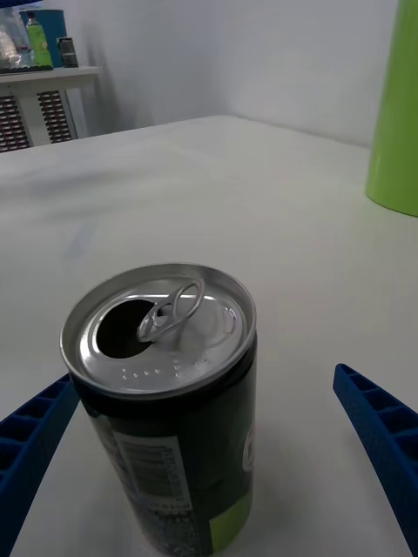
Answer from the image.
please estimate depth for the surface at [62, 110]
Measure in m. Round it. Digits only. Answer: 2.76
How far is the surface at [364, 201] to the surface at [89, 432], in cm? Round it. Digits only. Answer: 37
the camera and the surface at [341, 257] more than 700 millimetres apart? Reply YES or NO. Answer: NO
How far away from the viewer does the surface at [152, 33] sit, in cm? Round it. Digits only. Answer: 111
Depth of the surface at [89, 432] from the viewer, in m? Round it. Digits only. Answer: 0.18
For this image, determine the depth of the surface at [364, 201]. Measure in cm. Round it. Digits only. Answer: 39
